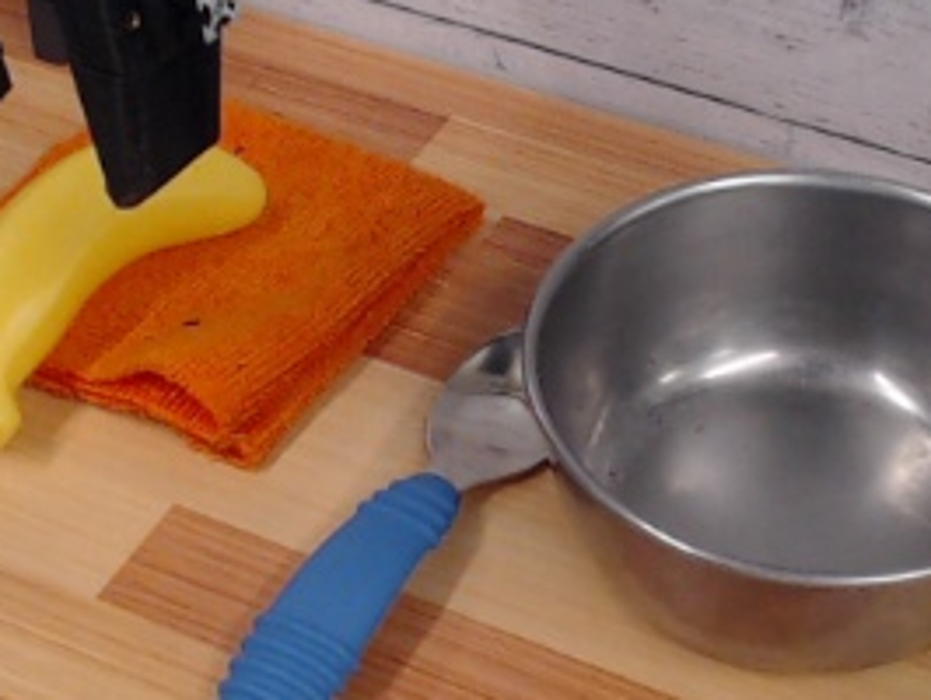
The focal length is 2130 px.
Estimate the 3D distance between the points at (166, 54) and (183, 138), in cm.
2.8
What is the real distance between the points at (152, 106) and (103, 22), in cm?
2.0
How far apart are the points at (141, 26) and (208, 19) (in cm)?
1.2
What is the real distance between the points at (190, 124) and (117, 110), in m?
0.03
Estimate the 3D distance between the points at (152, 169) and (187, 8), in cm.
3.6
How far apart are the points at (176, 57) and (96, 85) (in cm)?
2.1
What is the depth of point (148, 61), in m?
0.38
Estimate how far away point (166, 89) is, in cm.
40.0
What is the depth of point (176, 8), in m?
0.37
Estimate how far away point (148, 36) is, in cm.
37.8
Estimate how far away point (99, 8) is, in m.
0.37
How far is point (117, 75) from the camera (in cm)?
37.9
